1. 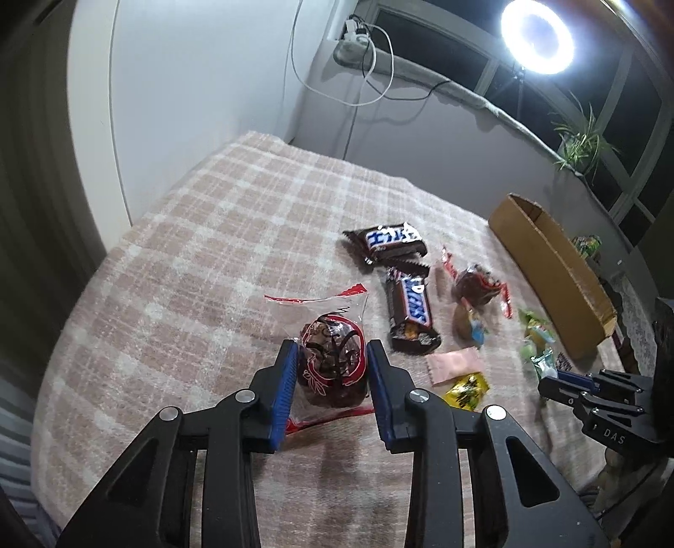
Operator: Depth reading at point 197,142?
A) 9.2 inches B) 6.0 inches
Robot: A
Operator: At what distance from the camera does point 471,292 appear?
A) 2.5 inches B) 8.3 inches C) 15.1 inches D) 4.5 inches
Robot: B
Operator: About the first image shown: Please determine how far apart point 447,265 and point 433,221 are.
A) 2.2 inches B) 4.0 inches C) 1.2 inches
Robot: B
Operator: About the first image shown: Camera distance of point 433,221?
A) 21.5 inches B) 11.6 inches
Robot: B
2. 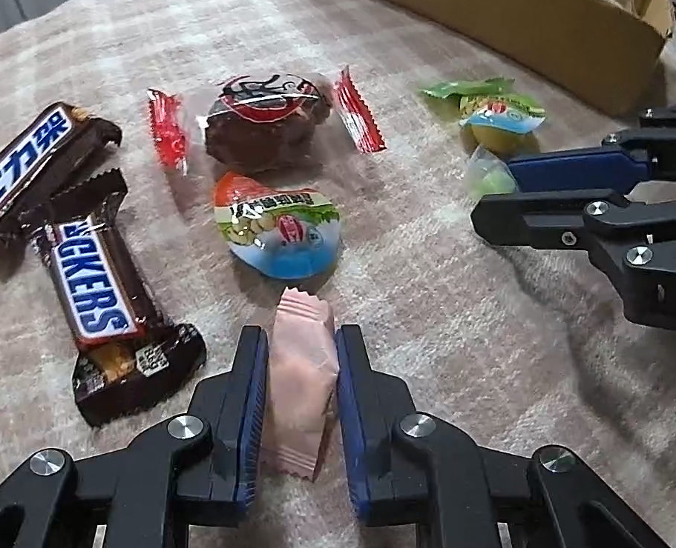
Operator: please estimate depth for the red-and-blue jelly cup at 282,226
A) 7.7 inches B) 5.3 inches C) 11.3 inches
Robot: B
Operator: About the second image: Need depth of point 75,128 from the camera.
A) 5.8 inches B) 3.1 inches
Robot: A
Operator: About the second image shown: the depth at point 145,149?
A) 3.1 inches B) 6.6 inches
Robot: B
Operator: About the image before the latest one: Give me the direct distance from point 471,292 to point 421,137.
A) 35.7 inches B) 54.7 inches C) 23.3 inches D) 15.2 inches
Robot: C
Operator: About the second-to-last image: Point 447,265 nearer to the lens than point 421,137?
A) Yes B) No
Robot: A
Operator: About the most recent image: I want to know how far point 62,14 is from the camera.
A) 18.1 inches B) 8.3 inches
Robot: B
